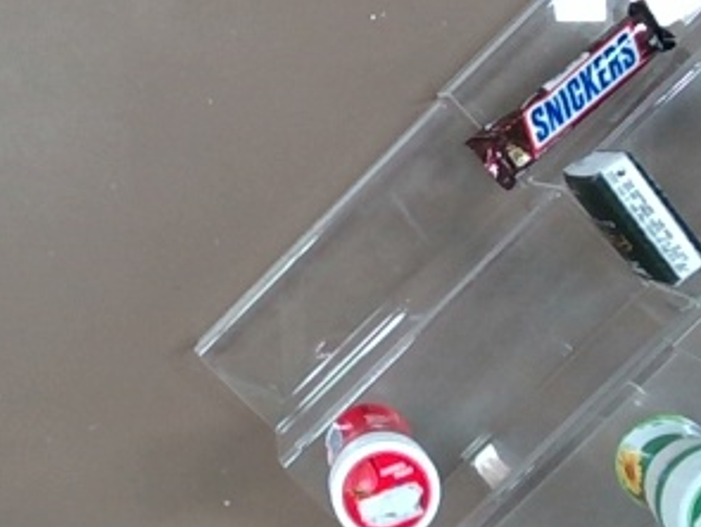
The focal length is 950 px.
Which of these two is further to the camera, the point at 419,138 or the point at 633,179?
the point at 419,138

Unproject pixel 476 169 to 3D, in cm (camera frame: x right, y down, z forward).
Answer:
(8.2, -6.2, 62.7)

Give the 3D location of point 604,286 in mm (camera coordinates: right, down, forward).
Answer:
(166, 14, 636)

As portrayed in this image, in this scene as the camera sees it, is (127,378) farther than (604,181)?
Yes

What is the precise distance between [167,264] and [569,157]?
0.265 meters

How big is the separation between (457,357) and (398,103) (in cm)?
17.2

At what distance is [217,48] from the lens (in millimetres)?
605

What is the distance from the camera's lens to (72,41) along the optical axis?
595 millimetres

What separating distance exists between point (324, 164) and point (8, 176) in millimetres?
207

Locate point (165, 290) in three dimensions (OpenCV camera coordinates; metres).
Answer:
(-0.123, 0.018, 0.618)

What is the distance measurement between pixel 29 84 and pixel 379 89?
228 millimetres

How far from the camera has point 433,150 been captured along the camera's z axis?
623mm

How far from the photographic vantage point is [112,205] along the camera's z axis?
1.995ft

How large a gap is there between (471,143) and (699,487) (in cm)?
25.1

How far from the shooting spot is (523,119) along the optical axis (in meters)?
0.533

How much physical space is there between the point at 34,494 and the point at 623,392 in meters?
0.385

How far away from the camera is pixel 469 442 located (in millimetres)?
630

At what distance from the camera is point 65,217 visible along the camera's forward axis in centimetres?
60.6

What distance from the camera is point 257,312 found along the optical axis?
62.3cm

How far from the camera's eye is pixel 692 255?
18.79 inches
